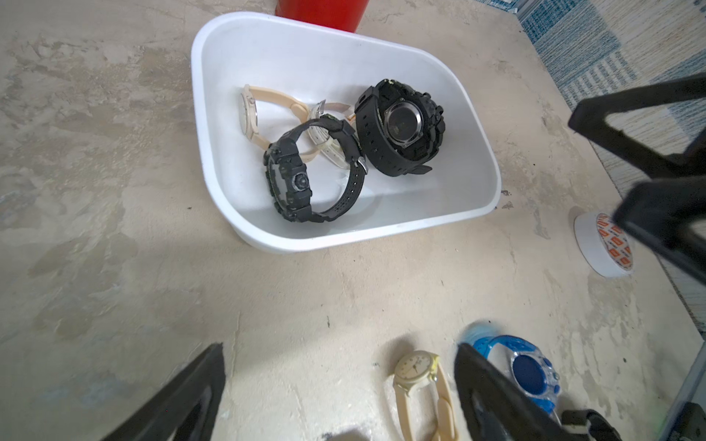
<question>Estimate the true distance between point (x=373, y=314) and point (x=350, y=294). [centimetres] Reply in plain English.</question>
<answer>The 3D distance between point (x=373, y=314) and point (x=350, y=294) comes to 2.4 cm.</answer>
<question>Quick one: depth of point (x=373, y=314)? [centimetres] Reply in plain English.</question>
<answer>Point (x=373, y=314) is at a depth of 20.1 cm.</answer>
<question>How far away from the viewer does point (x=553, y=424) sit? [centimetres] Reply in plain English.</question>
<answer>Point (x=553, y=424) has a depth from the camera of 6.1 cm.</answer>
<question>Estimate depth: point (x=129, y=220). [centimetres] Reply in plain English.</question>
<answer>The z-distance from the camera to point (x=129, y=220) is 15.9 cm.</answer>
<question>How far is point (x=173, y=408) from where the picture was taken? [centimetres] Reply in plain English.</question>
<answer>The z-distance from the camera to point (x=173, y=408) is 6.3 cm.</answer>
